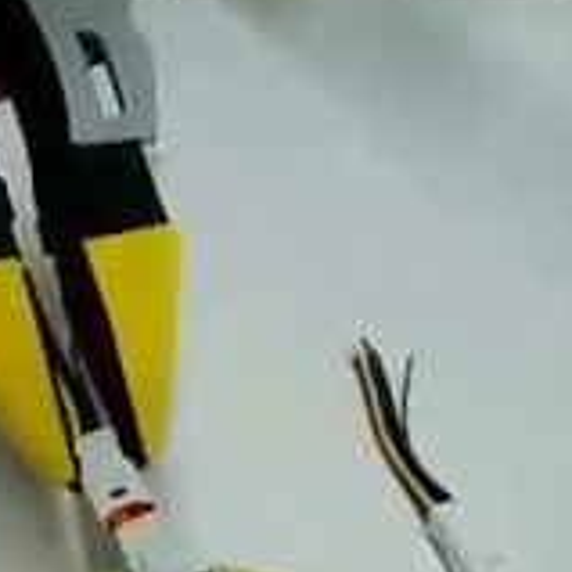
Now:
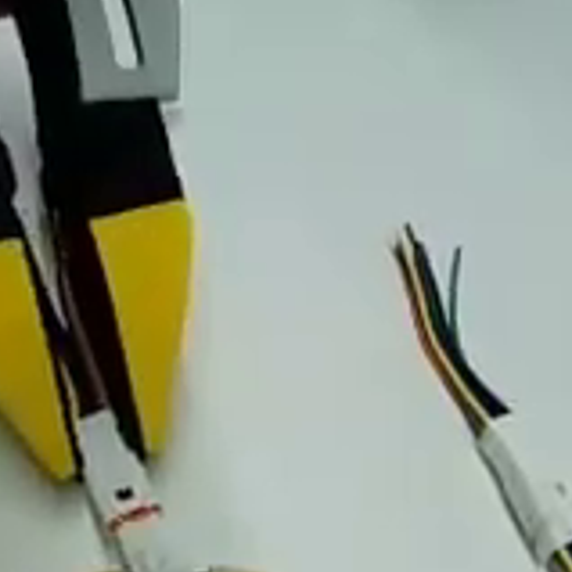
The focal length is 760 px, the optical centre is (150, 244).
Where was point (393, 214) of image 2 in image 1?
[352, 323]
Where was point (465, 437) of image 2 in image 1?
[412, 518]
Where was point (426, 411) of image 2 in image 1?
[378, 496]
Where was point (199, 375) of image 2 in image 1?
[177, 469]
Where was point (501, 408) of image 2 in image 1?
[444, 496]
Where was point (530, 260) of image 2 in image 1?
[477, 359]
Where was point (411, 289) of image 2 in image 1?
[366, 392]
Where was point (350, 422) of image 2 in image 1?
[310, 507]
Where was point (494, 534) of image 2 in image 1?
out of view
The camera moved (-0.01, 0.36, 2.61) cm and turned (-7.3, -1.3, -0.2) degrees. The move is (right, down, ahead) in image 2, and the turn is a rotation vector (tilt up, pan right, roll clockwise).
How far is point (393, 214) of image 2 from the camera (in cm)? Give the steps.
Same point in image 1: (352, 323)
Lens distortion: too large to triangulate
Estimated depth ≈ 21.2 cm
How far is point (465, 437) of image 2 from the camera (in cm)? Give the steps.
Same point in image 1: (412, 518)
Lens distortion: too large to triangulate
Estimated depth ≈ 15.7 cm
